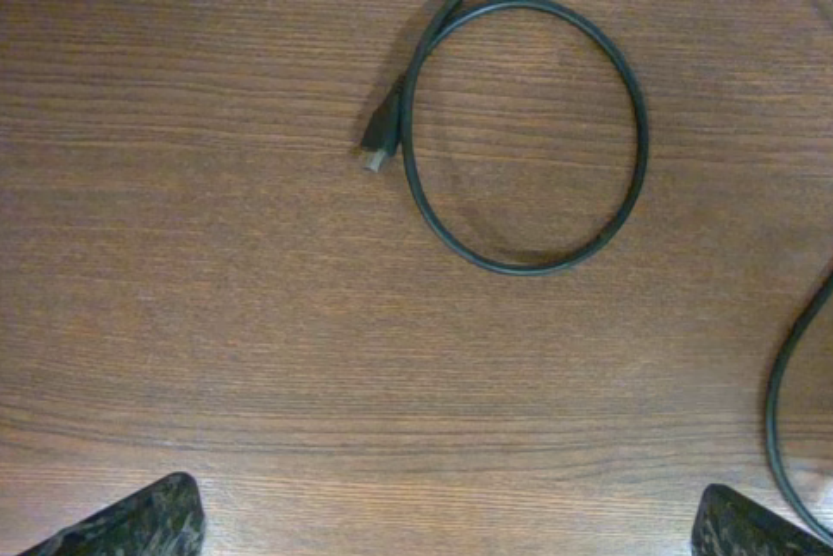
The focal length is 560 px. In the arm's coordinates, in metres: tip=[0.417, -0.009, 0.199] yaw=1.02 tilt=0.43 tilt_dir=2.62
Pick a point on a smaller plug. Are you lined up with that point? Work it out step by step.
Smaller plug: pixel (380, 140)
Where the gripper would land: (463, 365)
Error right in the image ≈ -0.045 m
Error up in the image ≈ 0.118 m
Image right, in the arm's axes = (cos(yaw), sin(yaw)) = (cos(1.02), sin(1.02)) = (0.523, 0.852)
Image up, in the arm's axes = (-sin(yaw), cos(yaw)) = (-0.852, 0.523)
Move = error right × image right + error up × image up = -0.045 × (0.523, 0.852) + 0.118 × (-0.852, 0.523) = (-0.124, 0.023) m
Target = tip + move = (0.417, -0.009) + (-0.124, 0.023) = (0.293, 0.014) m
Length of the move = √((-0.124)² + 0.023²) = 0.126 m
Lined up (within 0.02 m)? 0.126 ≥ 0.02, so no
